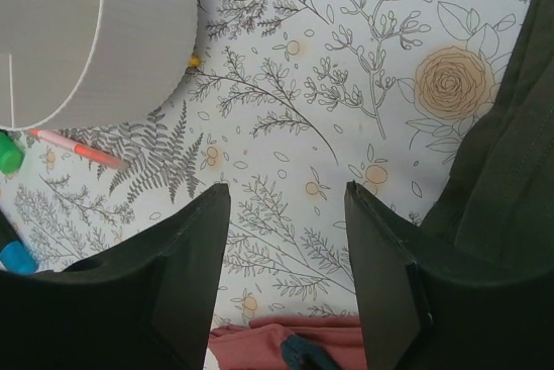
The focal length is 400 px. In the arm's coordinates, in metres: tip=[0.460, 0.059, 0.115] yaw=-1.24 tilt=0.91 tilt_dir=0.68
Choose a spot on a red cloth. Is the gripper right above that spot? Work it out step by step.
Red cloth: at (247, 353)
Where the gripper would land: (355, 166)
Error right in the picture ≈ -0.067 m
Error up in the picture ≈ -0.124 m
Picture right, in the arm's axes = (cos(yaw), sin(yaw)) = (cos(-1.24), sin(-1.24)) = (0.325, -0.946)
Picture up, in the arm's axes = (-sin(yaw), cos(yaw)) = (0.946, 0.325)
Move = error right * picture right + error up * picture up = -0.067 * (0.325, -0.946) + (-0.124) * (0.946, 0.325) = (-0.139, 0.023) m
New position = tip + move = (0.460, 0.059) + (-0.139, 0.023) = (0.321, 0.082) m
Distance to move = sqrt((-0.139)^2 + 0.023^2) = 0.141 m
Lined up (within 0.02 m)? 0.141 >= 0.02, so no
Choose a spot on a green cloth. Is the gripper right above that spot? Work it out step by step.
Green cloth: at (526, 201)
Where the gripper would land: (355, 166)
Error right in the picture ≈ 0.087 m
Error up in the picture ≈ -0.010 m
Picture right, in the arm's axes = (cos(yaw), sin(yaw)) = (cos(-1.24), sin(-1.24)) = (0.325, -0.946)
Picture up, in the arm's axes = (-sin(yaw), cos(yaw)) = (0.946, 0.325)
Move = error right * picture right + error up * picture up = 0.087 * (0.325, -0.946) + (-0.010) * (0.946, 0.325) = (0.019, -0.086) m
New position = tip + move = (0.460, 0.059) + (0.019, -0.086) = (0.479, -0.027) m
Distance to move = sqrt(0.019^2 + (-0.086)^2) = 0.088 m
Lined up (within 0.02 m)? 0.088 >= 0.02, so no
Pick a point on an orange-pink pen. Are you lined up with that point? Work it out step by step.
Orange-pink pen: at (102, 161)
Where the gripper would land: (355, 166)
Error right in the picture ≈ -0.214 m
Error up in the picture ≈ -0.005 m
Picture right, in the arm's axes = (cos(yaw), sin(yaw)) = (cos(-1.24), sin(-1.24)) = (0.325, -0.946)
Picture up, in the arm's axes = (-sin(yaw), cos(yaw)) = (0.946, 0.325)
Move = error right * picture right + error up * picture up = -0.214 * (0.325, -0.946) + (-0.005) * (0.946, 0.325) = (-0.074, 0.201) m
New position = tip + move = (0.460, 0.059) + (-0.074, 0.201) = (0.386, 0.260) m
Distance to move = sqrt((-0.074)^2 + 0.201^2) = 0.214 m
Lined up (within 0.02 m)? 0.214 >= 0.02, so no
